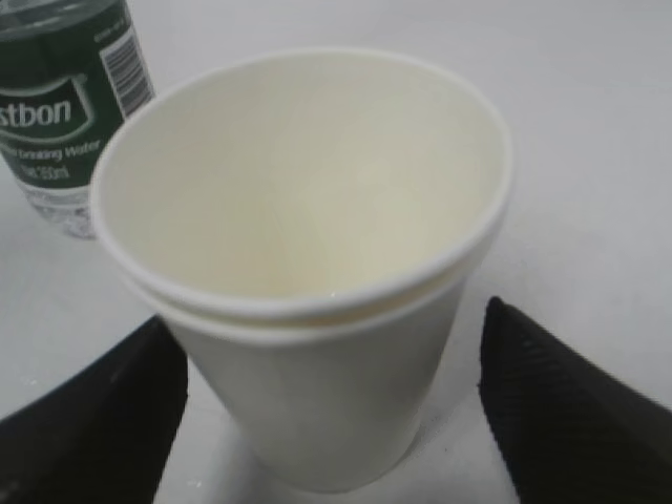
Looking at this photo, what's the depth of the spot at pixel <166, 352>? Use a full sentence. The spot at pixel <166, 352> is at a depth of 10.6 cm.
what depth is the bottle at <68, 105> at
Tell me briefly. The bottle at <68, 105> sits 16.6 cm from the camera.
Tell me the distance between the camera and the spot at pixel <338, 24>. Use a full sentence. The spot at pixel <338, 24> has a depth from the camera of 34.6 cm.
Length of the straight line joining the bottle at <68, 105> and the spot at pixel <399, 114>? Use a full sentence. The real-world distance between the bottle at <68, 105> and the spot at pixel <399, 114> is approximately 11.4 cm.
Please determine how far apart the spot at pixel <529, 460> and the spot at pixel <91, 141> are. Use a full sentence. Measured point to point, the spot at pixel <529, 460> and the spot at pixel <91, 141> are 16.0 cm apart.
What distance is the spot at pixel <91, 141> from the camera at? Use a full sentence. The spot at pixel <91, 141> appears at a camera distance of 17.5 cm.
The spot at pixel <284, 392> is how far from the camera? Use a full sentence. Measured from the camera, the spot at pixel <284, 392> is 8.4 cm away.
